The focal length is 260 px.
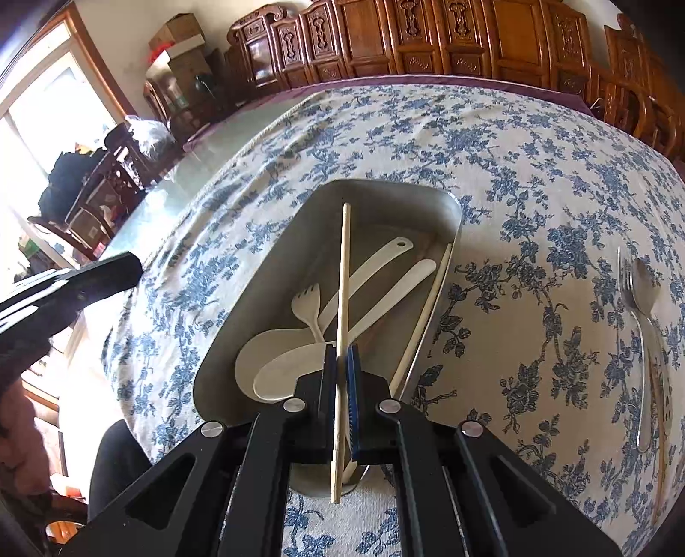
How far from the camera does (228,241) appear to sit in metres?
0.303

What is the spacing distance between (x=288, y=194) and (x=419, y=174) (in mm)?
163

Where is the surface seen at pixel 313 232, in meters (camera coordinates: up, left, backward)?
(0.048, 0.023, -0.219)

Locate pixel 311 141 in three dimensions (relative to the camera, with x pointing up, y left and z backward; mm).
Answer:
(249, 50, -394)

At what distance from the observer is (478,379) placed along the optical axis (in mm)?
149

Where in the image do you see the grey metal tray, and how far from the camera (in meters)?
[274, 266], 0.191 meters

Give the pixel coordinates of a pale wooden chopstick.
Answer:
(343, 274)

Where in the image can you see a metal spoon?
[647, 291]

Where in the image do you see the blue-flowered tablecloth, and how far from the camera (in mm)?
(535, 223), 194 mm

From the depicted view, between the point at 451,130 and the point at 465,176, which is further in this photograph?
the point at 451,130

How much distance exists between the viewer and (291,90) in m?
1.181

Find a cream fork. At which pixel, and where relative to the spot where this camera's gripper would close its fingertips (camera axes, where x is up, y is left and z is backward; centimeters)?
(309,306), offset (2.3, 2.4, -6.3)

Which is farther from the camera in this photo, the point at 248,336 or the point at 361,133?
the point at 361,133

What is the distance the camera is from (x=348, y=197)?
0.719ft

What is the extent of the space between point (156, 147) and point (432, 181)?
1832mm

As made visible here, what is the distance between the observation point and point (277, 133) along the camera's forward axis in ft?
1.533

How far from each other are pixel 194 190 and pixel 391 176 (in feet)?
1.302

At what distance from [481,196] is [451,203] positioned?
0.308 ft

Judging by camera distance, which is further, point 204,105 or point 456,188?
point 204,105

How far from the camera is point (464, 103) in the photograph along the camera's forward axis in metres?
0.355

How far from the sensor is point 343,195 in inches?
8.60

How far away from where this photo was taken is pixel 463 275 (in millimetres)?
191
